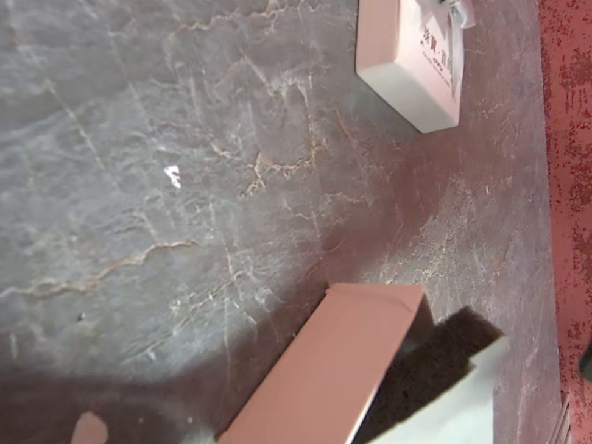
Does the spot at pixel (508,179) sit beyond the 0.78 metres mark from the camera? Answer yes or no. no
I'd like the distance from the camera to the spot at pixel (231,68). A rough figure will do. ~0.12 metres
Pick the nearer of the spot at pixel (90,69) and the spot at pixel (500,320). the spot at pixel (90,69)
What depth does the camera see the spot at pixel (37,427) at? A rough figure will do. ~0.07 metres
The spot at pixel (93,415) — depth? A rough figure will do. ~0.08 metres
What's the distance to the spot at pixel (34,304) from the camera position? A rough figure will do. ~0.07 metres
